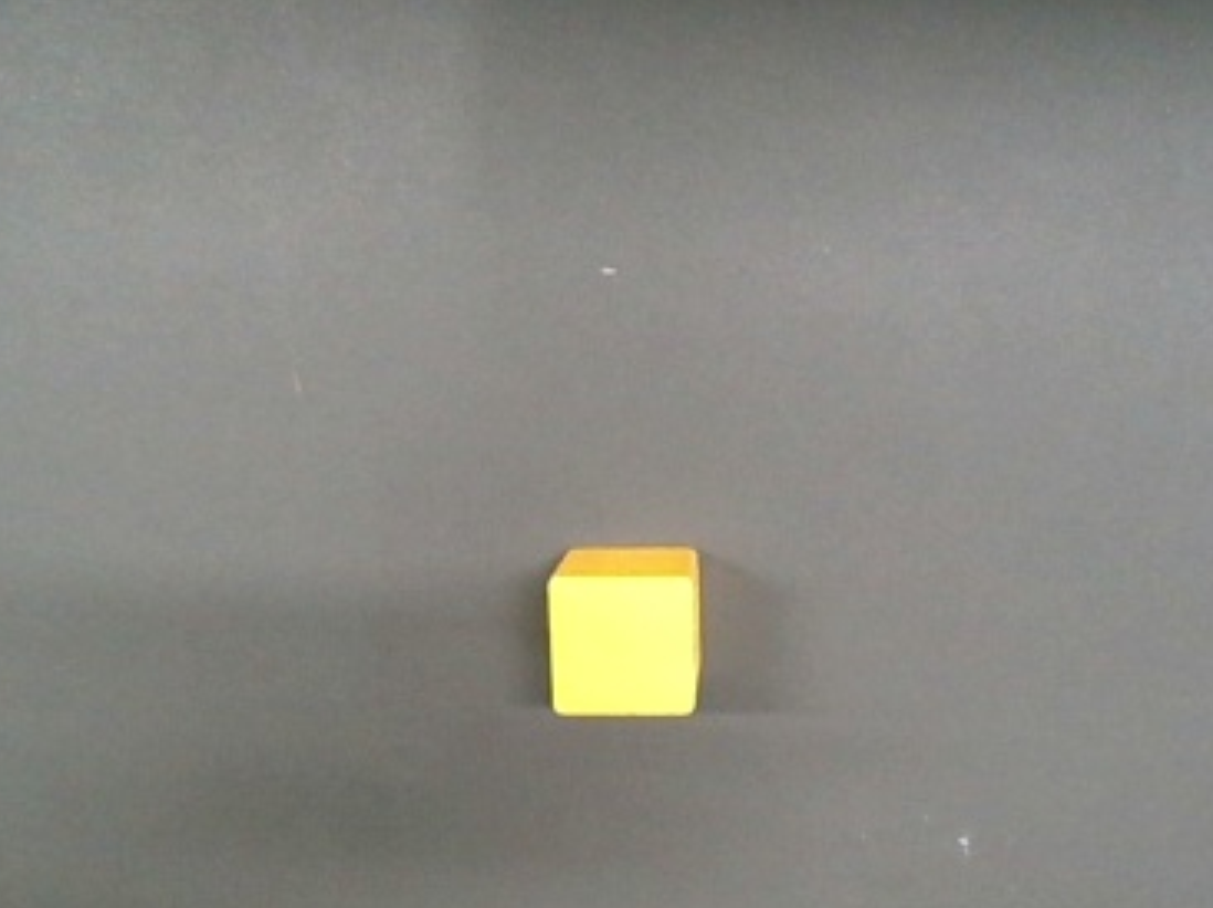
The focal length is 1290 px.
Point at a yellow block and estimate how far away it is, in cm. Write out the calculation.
Location: (624, 608)
Endpoints: (551, 631), (697, 631)
Size in pixels = 697 - 551 = 146 px
Actual size: about 5.0 cm
Depth = focal length * actual size / size in pixels = 1290 * 5.0 / 146 = 44.2 cm
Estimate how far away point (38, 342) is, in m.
0.483
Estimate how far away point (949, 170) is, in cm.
44.9
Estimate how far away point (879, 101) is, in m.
0.446
